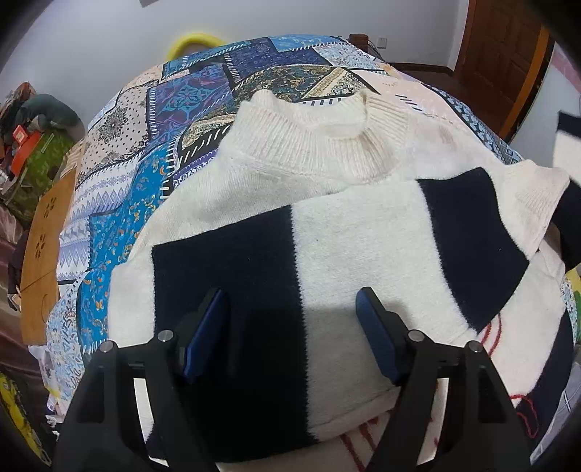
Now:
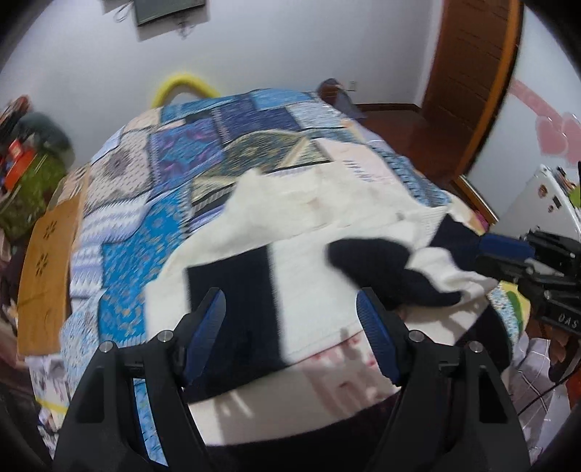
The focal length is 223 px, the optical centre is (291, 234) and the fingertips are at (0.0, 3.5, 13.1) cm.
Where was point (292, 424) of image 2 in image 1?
out of view
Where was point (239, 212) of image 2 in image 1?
[238, 154]
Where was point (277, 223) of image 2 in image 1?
[301, 171]
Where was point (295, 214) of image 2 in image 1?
[332, 156]
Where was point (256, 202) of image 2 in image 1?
[267, 137]
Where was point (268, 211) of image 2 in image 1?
[286, 151]
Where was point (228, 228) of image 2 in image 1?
[222, 179]
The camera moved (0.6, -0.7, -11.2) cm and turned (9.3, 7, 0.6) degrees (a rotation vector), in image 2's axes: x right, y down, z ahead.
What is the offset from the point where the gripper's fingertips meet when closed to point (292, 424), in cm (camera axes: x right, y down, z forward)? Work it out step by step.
Same point in image 1: out of view, so can't triangulate
Depth by eye ≈ 12.9 cm
Right of the camera ≈ 0.1 cm
Down from the camera ≈ 15.1 cm
From the fingertips = (right, down, depth) - fingertips = (0.1, 15.1, 12.9) - (0.0, 3.5, 13.1) = (0.1, 11.6, -0.2) cm
Would the fingertips close on that exact spot? no
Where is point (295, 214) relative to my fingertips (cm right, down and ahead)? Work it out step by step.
Same point in image 1: (332, 156)
Lens distortion: too large to triangulate
Depth by eye ≈ 27.1 cm
Right of the camera = (x - centre x) · depth / focal length = (295 - 291) · 27.1 / 223 = 0.5 cm
Down from the camera = (y - centre y) · depth / focal length = (214 - 234) · 27.1 / 223 = -2.4 cm
From the fingertips = (right, down, depth) - fingertips = (0.5, -2.4, 27.1) - (0.0, 3.5, 13.1) = (0.5, -5.9, 14.0) cm
Would the fingertips close on that exact spot? no
